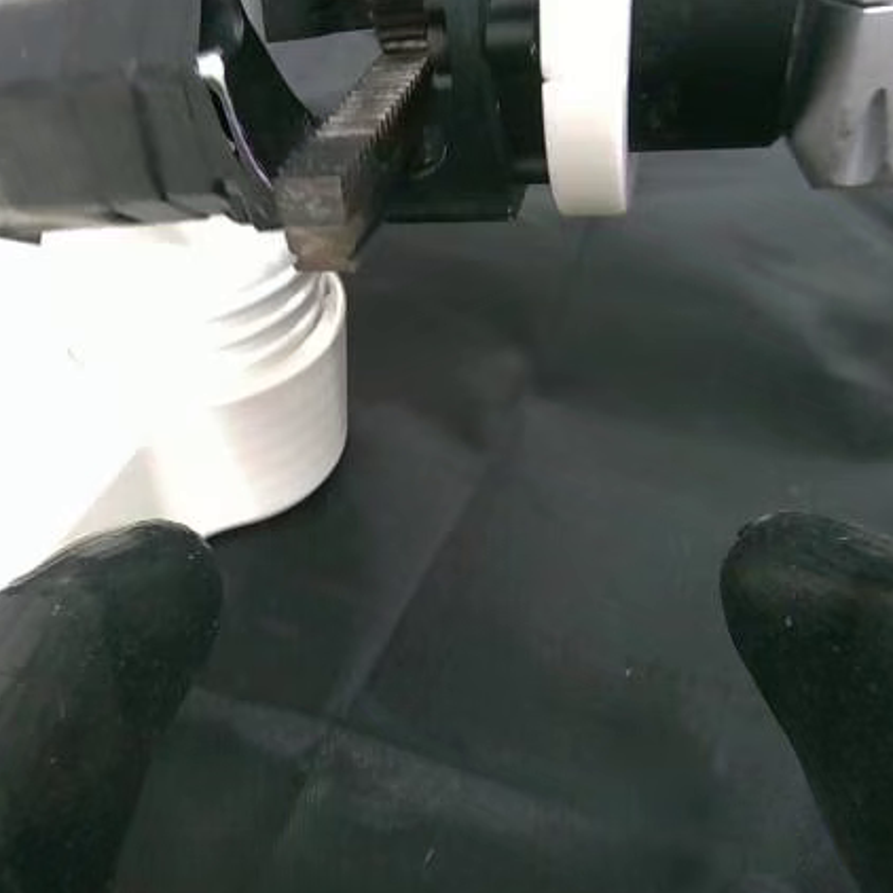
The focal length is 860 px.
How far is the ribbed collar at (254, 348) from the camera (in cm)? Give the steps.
Actual size ≈ 4.5 cm
Endpoints: (116, 388), (346, 323)
Size in the image = √((346 − 116)² + (388 − 323)²) = 239 px
Depth = focal length × actual size / size in the image = 860 × 4.5 / 239 = 16.2 cm
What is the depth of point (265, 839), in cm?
12.7
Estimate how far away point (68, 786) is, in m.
0.063
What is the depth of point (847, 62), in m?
0.107
